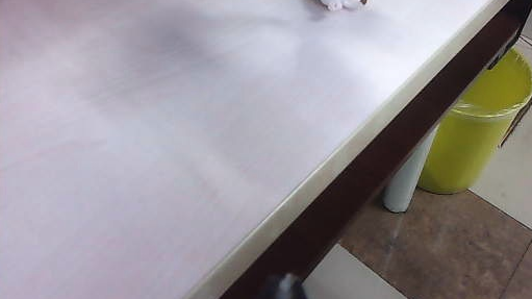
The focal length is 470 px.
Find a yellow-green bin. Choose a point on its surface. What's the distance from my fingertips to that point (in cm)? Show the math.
Where the fingertips would meet: pixel (286, 294), depth ≈ 9.5 cm
Yellow-green bin: pixel (473, 128), depth ≈ 89.0 cm
Forward = object depth − fingertip depth = 89.0 − 9.5 = 79.5 cm
Right of the fingertips ≈ 27.4 cm
Down from the fingertips ≈ 0.8 cm
Total distance = √(forward² + right² + down²) = √(79.5² + 27.4² + 0.8²) = 84.1 cm
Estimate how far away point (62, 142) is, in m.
0.213
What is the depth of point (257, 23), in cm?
27.7
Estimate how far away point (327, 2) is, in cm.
29.2
